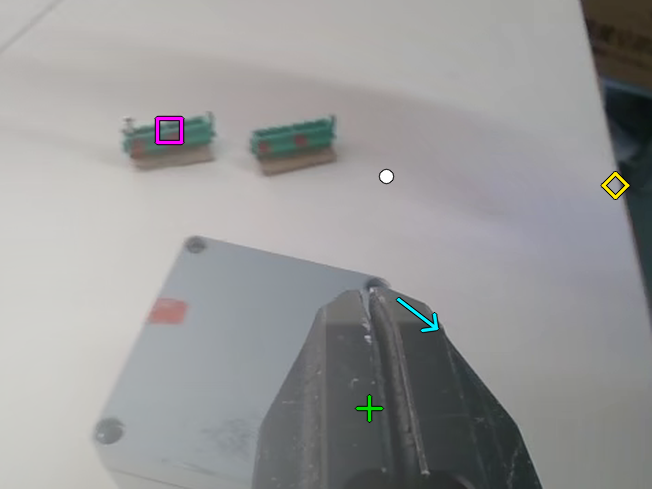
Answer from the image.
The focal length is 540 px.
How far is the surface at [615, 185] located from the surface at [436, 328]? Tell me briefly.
288 mm or so.
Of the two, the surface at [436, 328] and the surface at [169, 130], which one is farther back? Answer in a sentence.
The surface at [169, 130] sits farther back.
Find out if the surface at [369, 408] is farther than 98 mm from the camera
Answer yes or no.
no
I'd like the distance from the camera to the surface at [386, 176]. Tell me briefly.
295 mm from the camera.
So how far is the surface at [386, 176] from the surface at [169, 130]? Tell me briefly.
Estimated: 116 mm.
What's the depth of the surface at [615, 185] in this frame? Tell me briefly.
Maybe 315 mm.
